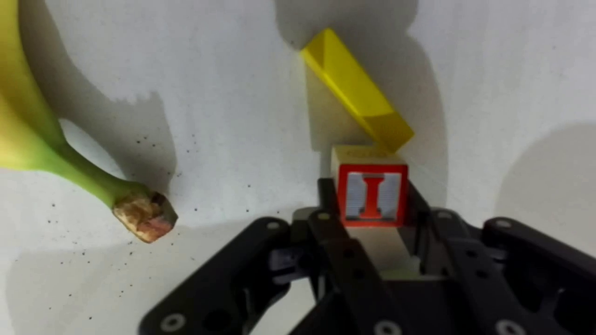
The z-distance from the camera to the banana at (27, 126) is 5.5 in.
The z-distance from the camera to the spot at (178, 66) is 6.3 in.
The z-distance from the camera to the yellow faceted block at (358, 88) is 5.8 in.
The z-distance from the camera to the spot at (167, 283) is 7.7 in.
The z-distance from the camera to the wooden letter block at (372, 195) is 6.0 in.
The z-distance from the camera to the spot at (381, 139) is 6.1 in.
